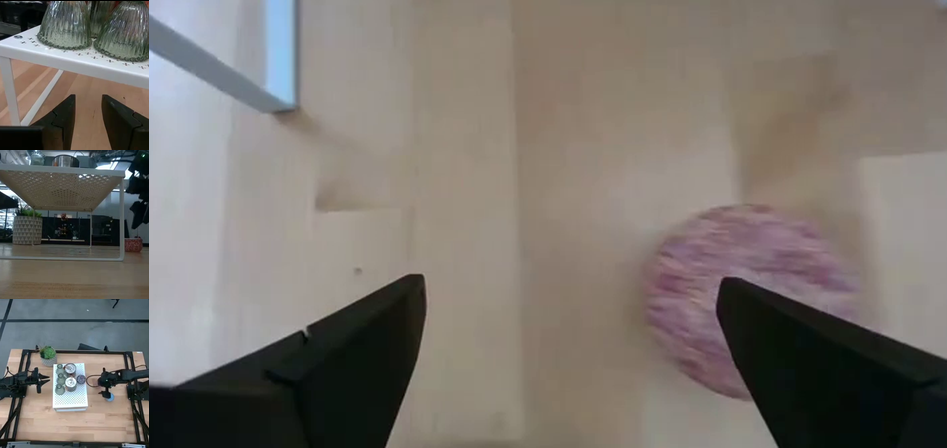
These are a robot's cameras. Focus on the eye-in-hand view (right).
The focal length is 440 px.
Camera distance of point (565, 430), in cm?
Approximately 17.3 cm.
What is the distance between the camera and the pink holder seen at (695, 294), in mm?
Somewhere near 147 mm.
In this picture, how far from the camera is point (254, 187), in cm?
Depth: 20.2 cm.
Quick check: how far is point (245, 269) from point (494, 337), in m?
Around 0.122 m, point to point.
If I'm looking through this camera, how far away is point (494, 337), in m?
Depth: 0.182 m.
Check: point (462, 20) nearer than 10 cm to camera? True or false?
false
